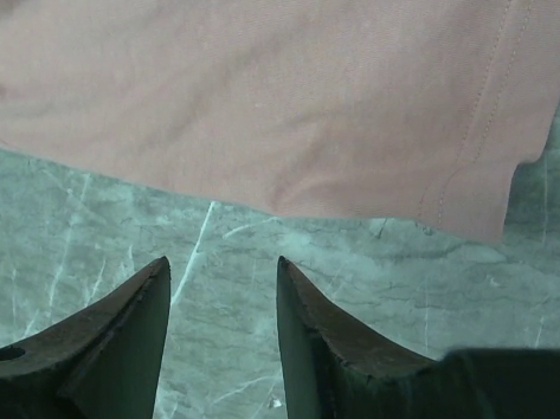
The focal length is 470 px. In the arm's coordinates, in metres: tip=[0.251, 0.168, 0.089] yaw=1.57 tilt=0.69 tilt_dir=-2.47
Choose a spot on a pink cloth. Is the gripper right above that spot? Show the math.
Pink cloth: at (335, 73)
Going straight down, the gripper lands at: (305, 200)
Error right in the image ≈ 0.011 m
Error up in the image ≈ 0.056 m
Image right, in the arm's axes = (cos(yaw), sin(yaw)) = (cos(1.57), sin(1.57)) = (0.001, 1.000)
Image up, in the arm's axes = (-sin(yaw), cos(yaw)) = (-1.000, 0.001)
Move = error right · image right + error up · image up = 0.011 · (0.001, 1.000) + 0.056 · (-1.000, 0.001) = (-0.056, 0.011) m
New position = tip + move = (0.251, 0.168) + (-0.056, 0.011) = (0.195, 0.179) m
Distance to move = √((-0.056)² + 0.011²) = 0.057 m
Lined up (within 0.02 m)? 0.057 ≥ 0.02, so no
